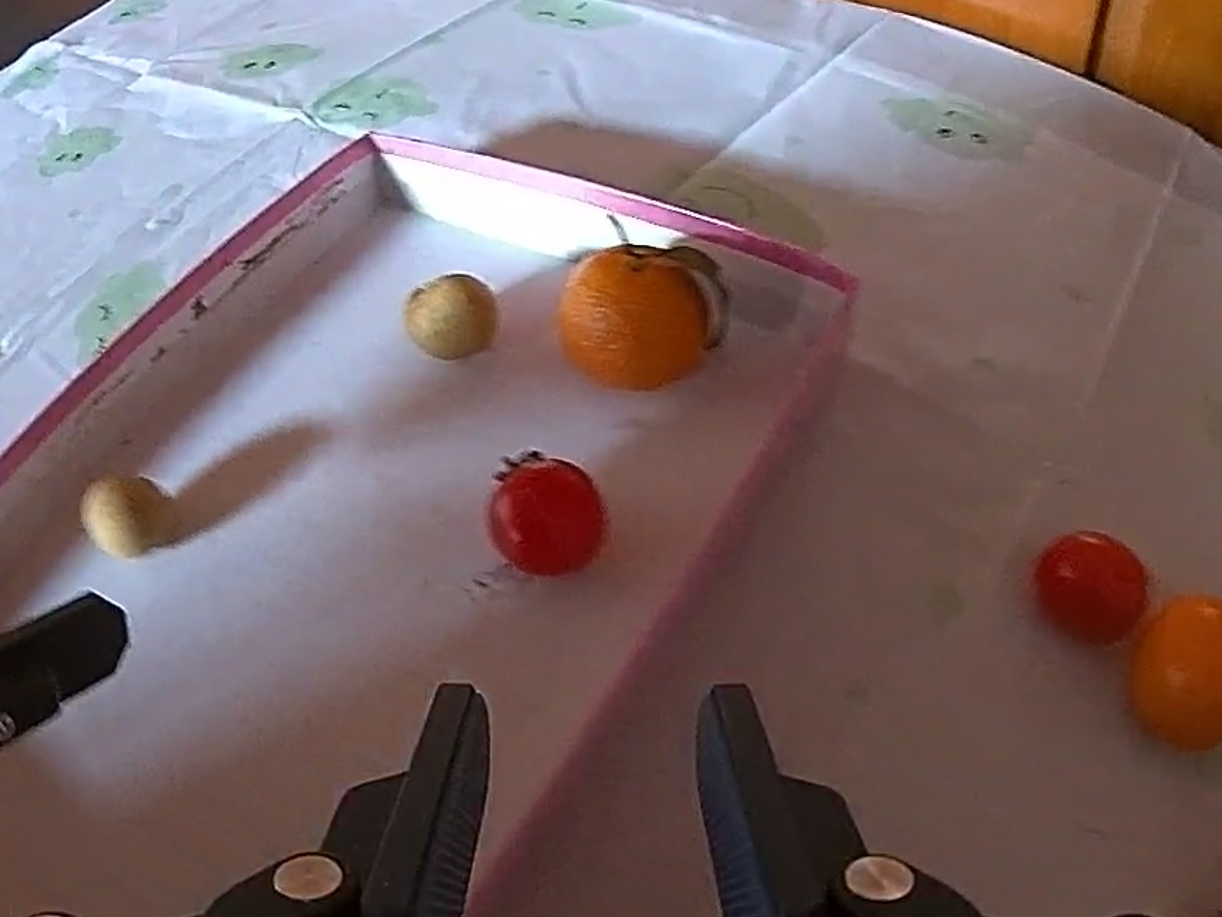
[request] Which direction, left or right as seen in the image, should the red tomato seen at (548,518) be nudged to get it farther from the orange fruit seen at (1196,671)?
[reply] left
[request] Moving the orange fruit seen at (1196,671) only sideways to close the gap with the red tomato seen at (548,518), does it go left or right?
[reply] left
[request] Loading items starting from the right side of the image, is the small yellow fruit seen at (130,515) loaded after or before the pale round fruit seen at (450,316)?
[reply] after
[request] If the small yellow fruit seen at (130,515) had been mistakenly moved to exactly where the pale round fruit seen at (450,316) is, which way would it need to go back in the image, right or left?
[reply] left
